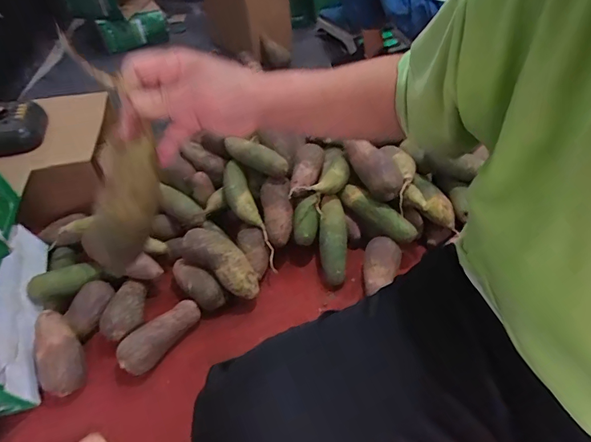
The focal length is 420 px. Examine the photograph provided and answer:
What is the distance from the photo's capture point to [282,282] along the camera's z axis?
899mm

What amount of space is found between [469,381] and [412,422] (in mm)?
62

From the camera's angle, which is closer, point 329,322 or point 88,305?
point 329,322

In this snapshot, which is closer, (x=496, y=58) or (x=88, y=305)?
(x=496, y=58)

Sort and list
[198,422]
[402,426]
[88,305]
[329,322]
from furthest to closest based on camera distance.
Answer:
[88,305], [329,322], [402,426], [198,422]

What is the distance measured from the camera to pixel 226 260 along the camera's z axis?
2.747ft

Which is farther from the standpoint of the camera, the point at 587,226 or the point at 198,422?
the point at 198,422

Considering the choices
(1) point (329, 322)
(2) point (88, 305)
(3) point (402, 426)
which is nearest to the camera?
(3) point (402, 426)

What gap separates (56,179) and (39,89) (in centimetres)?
78.2

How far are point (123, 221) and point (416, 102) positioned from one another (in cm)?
27.8

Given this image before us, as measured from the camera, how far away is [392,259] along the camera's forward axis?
2.770 ft

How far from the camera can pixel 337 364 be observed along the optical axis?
0.35 meters

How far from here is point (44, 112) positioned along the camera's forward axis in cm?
111.7

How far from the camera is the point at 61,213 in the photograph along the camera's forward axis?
114.4 cm

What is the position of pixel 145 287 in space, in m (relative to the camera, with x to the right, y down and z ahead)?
(-0.310, 0.137, 0.873)

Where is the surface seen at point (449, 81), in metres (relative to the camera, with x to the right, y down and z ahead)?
(0.107, -0.097, 0.293)

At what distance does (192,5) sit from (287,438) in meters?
2.44

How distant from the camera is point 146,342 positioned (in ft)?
2.51

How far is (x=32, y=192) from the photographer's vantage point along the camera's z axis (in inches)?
40.47

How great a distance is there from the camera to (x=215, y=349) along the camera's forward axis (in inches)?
31.80

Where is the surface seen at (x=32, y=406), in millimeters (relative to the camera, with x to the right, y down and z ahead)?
(-459, 324, 739)

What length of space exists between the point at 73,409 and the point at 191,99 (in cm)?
63.8

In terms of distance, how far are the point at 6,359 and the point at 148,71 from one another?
26.24 inches
